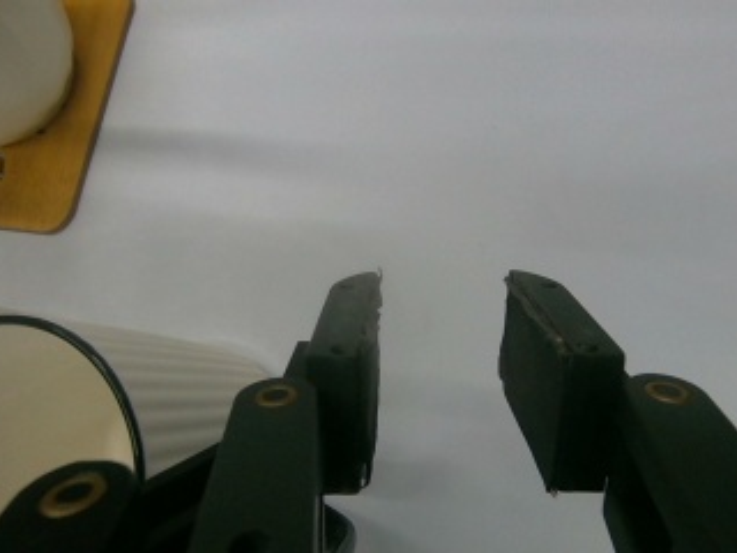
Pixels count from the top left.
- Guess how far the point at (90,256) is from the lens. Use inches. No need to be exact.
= 10
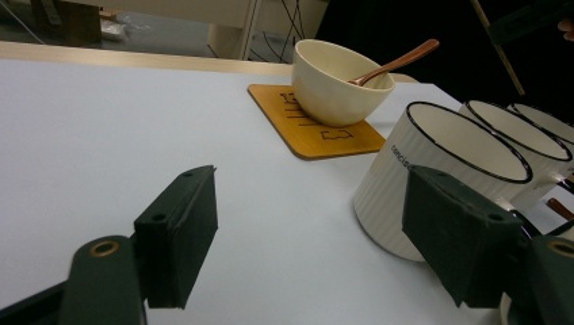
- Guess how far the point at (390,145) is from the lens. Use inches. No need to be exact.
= 8
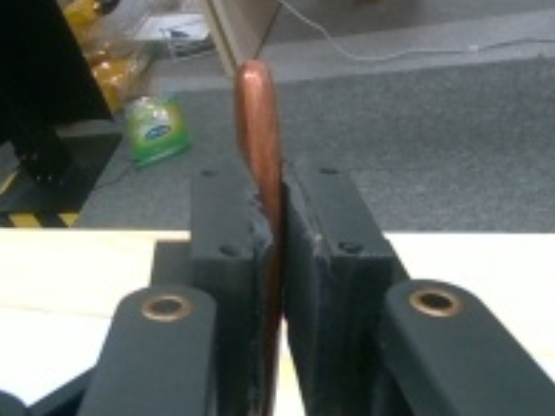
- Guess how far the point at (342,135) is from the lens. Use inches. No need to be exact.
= 57
